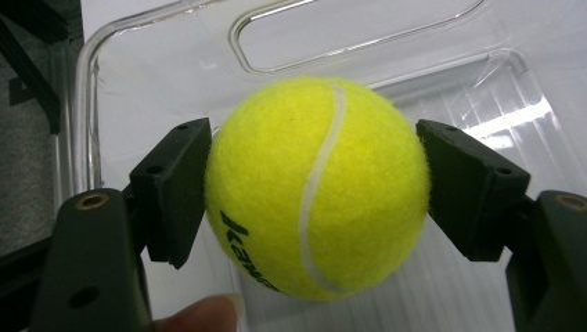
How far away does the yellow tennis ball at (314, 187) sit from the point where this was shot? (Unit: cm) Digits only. 7.1
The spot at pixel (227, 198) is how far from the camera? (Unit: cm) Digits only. 8.2
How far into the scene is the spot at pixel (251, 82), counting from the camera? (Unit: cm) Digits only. 15.7
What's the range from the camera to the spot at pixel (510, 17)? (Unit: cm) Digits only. 14.1
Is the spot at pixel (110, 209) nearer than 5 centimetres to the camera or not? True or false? false
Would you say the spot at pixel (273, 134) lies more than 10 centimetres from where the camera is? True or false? false
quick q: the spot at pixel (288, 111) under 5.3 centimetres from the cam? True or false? false
